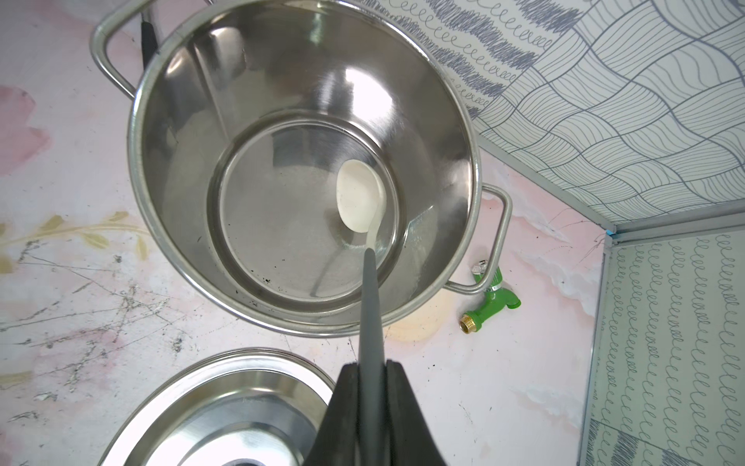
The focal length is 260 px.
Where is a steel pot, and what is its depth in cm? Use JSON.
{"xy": [280, 88], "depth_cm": 30.6}
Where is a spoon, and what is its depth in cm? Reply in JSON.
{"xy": [361, 190], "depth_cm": 29.0}
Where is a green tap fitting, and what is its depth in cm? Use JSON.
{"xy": [500, 296], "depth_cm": 38.5}
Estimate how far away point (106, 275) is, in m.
0.281
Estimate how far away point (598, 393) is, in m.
0.476
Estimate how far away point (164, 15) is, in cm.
35.5
